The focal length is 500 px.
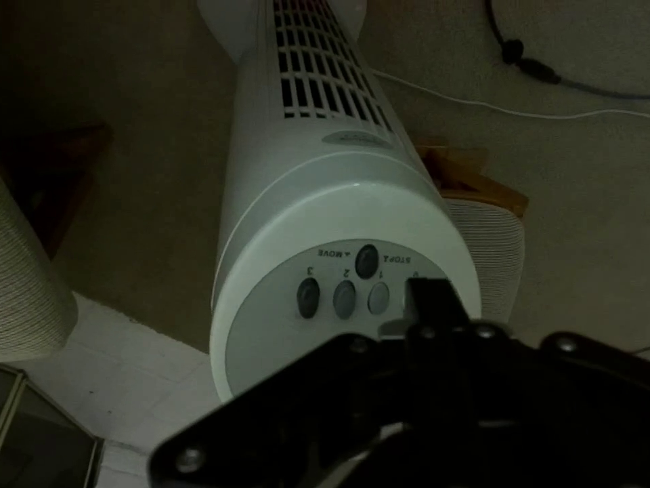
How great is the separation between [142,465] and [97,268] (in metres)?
0.714

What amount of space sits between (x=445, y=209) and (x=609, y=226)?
116.3 centimetres

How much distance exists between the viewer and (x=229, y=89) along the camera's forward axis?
94.0cm

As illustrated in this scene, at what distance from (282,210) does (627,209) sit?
4.026ft

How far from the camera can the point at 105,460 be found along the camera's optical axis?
4.702 ft

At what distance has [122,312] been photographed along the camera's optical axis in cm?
119.3

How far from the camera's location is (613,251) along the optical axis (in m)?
1.276

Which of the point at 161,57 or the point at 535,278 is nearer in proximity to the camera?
the point at 161,57

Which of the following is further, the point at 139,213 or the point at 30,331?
the point at 139,213

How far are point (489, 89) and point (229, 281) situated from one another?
2.891ft

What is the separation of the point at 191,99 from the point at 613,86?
2.774 feet

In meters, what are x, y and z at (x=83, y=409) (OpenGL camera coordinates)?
(-0.651, -0.448, -1.364)

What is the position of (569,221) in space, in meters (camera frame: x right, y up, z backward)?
(0.599, 0.056, -1.200)

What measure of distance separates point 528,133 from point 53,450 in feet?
4.627

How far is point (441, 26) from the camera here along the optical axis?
898mm

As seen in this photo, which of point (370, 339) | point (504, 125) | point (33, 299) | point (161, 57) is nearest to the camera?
point (370, 339)

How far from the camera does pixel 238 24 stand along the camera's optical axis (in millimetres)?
828

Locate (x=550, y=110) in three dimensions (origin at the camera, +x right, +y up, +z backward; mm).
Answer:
(468, 276, -1015)

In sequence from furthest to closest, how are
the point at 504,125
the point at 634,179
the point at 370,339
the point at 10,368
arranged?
the point at 10,368
the point at 634,179
the point at 504,125
the point at 370,339

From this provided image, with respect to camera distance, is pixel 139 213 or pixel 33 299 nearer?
pixel 33 299

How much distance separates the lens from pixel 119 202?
1061 millimetres

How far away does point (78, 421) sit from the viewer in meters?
1.393

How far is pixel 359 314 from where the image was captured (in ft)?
0.847
